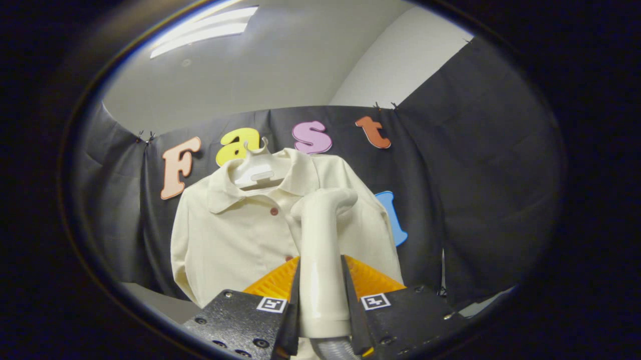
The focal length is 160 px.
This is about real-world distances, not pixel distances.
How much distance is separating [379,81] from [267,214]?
180.8 centimetres

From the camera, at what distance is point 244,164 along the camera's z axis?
1.040ft

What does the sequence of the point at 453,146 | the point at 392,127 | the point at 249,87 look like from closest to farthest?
the point at 453,146 < the point at 392,127 < the point at 249,87

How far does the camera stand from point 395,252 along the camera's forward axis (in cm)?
27.0

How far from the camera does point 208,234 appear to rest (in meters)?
0.22

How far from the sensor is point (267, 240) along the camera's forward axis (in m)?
0.24

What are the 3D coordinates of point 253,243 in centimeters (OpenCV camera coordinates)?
(-11.5, 10.4, 23.2)

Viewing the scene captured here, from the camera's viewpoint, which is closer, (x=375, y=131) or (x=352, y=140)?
(x=352, y=140)

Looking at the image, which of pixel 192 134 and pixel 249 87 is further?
pixel 249 87

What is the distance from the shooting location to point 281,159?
1.141 feet

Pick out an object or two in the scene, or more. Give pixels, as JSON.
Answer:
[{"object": "grey hose", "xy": [333, 347]}]

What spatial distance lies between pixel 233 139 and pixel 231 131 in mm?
71

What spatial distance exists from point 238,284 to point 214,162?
636 millimetres

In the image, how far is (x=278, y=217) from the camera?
0.859 feet

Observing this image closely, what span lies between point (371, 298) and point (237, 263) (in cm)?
23.2

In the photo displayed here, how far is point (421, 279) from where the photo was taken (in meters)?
0.56

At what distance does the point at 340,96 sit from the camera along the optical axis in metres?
2.13

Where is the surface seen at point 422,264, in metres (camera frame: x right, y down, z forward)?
(0.467, 0.422, 0.593)
